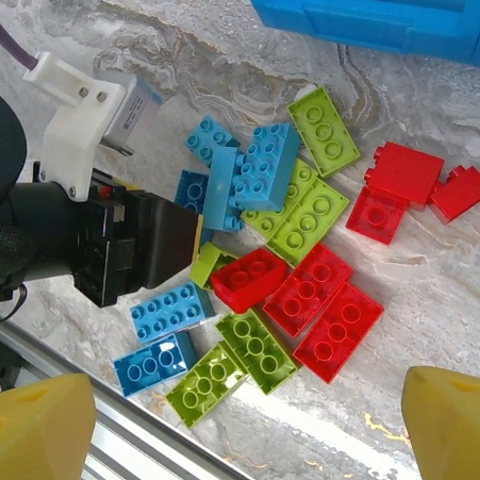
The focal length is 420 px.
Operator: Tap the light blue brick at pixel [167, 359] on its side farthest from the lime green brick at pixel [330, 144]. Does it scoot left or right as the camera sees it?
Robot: Right.
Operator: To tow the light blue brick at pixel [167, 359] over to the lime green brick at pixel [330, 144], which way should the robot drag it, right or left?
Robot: Right.
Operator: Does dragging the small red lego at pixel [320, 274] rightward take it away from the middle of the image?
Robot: Yes.
